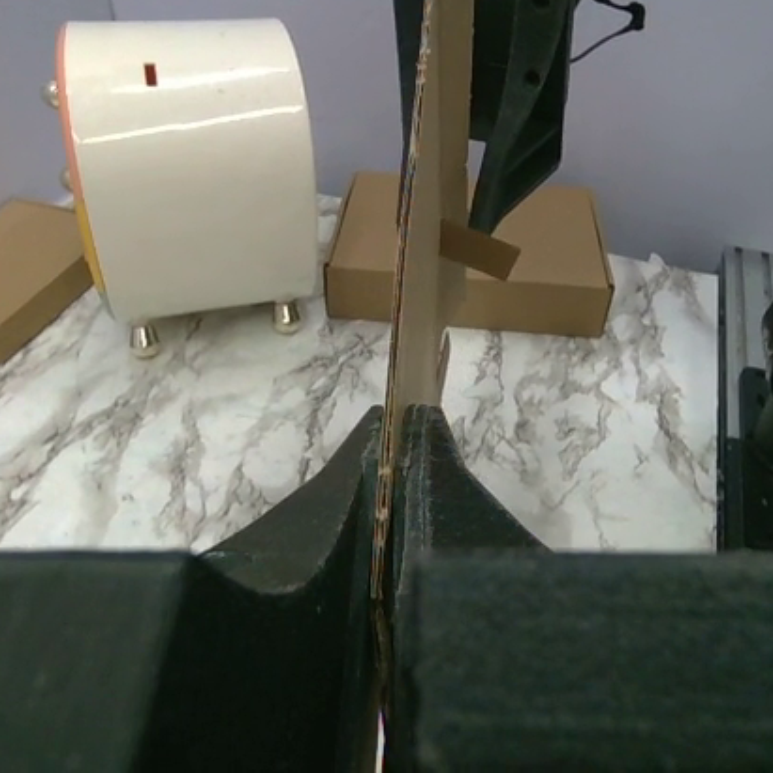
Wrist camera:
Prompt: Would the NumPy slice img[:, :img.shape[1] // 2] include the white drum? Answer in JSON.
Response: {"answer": "yes"}

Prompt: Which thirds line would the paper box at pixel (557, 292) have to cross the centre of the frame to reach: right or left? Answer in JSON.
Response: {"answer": "left"}

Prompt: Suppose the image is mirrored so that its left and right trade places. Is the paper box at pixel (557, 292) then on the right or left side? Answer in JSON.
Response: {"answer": "left"}

